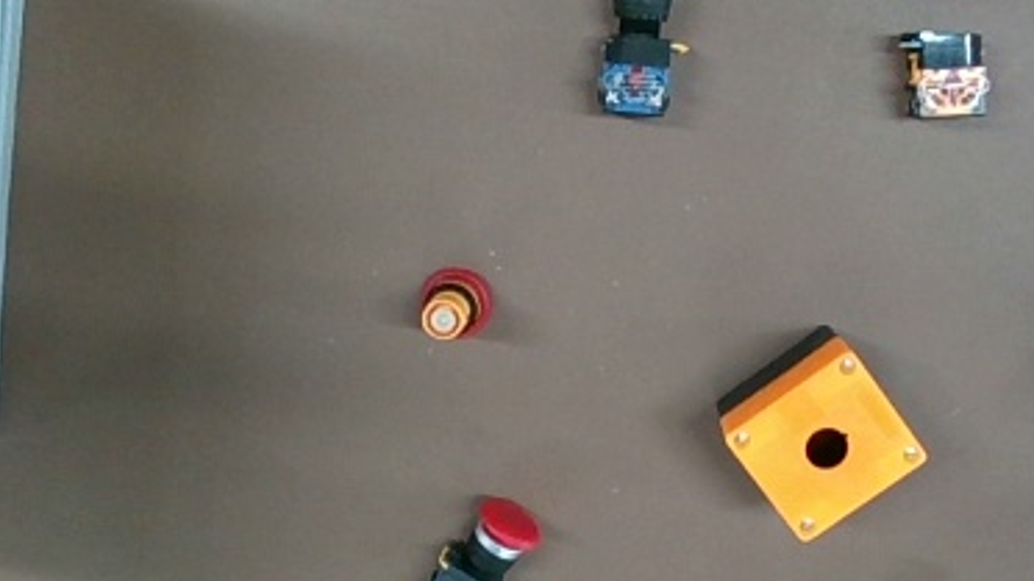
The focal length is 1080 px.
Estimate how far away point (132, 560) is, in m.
0.619
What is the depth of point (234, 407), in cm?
60.0
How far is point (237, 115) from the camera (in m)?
0.565
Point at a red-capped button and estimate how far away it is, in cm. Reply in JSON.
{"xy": [501, 521], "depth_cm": 59.0}
